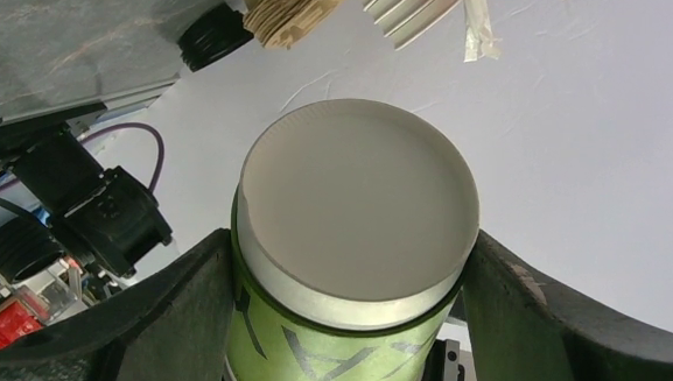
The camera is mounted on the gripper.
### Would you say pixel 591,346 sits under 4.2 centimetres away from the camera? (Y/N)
N

